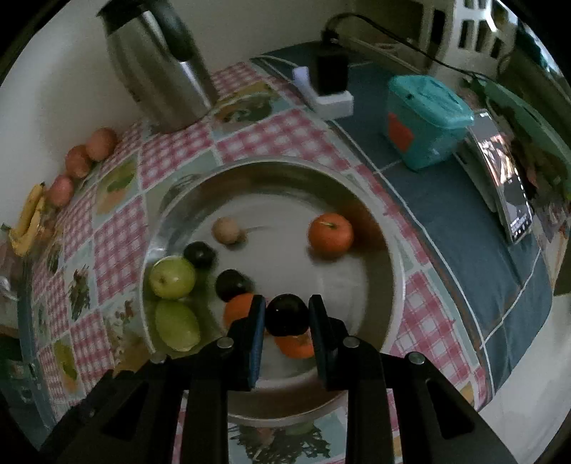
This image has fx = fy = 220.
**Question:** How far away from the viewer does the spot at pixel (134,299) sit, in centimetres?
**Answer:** 21 centimetres

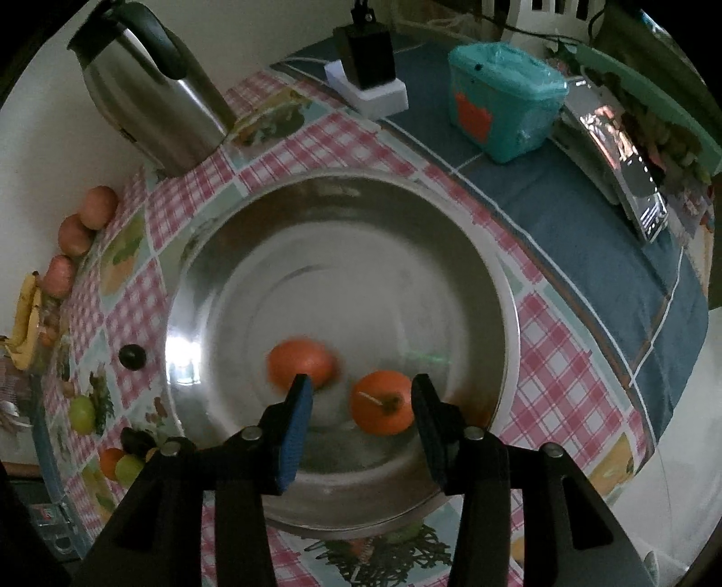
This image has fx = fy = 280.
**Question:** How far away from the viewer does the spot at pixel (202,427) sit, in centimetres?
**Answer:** 16 centimetres

